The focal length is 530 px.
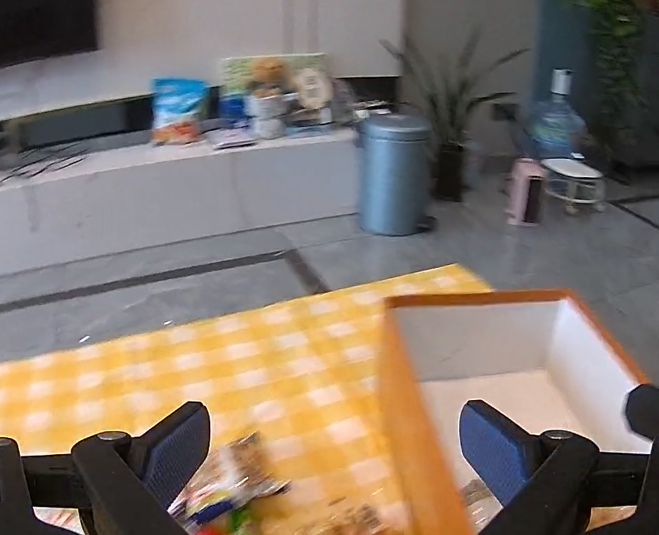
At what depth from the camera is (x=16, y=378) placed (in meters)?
0.530

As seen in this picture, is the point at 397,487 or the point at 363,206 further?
the point at 363,206

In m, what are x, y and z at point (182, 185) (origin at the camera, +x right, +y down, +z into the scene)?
(-0.490, -0.277, 1.692)

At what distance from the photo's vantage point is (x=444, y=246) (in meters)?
1.787

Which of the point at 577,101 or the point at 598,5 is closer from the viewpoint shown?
the point at 598,5

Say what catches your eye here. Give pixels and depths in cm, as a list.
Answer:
- orange-rimmed white box [480,340]: 53.6 cm
- yellow checked tablecloth [86,400]: 50.7 cm

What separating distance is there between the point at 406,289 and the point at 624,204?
205.1 cm

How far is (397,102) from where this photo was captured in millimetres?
2137

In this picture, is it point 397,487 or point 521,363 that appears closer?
point 397,487

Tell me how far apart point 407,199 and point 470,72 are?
845 mm

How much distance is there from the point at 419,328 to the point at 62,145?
65.80 inches

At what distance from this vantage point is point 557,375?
54.7 centimetres

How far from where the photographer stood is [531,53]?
2.285 m

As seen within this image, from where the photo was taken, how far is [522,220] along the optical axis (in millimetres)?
1949

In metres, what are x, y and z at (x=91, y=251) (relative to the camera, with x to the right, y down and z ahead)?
(-0.805, -0.060, 1.650)

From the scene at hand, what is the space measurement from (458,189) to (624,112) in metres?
1.140

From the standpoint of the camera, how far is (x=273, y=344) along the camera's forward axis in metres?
0.606

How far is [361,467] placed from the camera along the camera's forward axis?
446 millimetres
